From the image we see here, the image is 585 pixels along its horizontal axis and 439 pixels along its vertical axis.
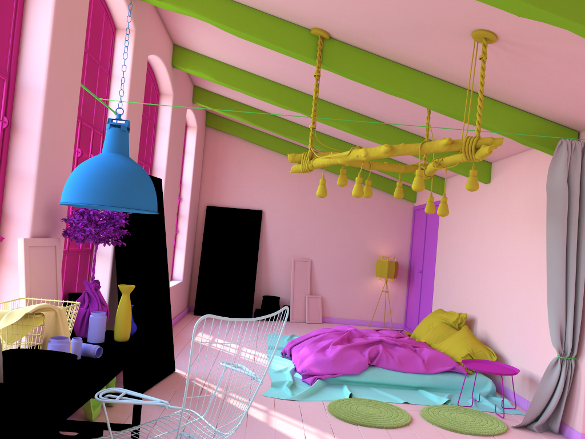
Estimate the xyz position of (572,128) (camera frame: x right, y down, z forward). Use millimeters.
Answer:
(2748, -953, 4979)

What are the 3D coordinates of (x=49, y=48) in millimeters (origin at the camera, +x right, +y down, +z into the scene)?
(-1585, -1153, 3311)

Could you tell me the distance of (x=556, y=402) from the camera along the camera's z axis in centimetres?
472

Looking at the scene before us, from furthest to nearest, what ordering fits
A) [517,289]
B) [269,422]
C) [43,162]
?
[517,289] → [269,422] → [43,162]

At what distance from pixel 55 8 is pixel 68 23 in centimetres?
20

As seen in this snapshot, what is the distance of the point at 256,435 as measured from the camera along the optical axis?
13.6 feet

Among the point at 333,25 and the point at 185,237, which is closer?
the point at 333,25

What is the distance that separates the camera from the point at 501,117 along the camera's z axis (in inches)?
195

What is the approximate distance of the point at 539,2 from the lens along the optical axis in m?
2.91

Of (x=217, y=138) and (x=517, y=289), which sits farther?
(x=217, y=138)

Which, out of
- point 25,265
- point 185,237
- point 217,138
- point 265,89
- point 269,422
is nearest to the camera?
point 25,265

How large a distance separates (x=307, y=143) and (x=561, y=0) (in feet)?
19.6

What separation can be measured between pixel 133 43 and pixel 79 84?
4.94ft

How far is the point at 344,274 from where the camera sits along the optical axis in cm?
1056

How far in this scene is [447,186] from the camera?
8.73m

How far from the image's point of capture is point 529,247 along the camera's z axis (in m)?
5.77

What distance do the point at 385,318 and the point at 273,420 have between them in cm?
641

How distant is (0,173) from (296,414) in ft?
10.5

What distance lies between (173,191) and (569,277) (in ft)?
17.9

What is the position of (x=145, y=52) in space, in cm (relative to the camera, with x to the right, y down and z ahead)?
(-160, -189, 554)

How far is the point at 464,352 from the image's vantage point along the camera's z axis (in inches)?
245

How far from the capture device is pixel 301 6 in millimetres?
4498
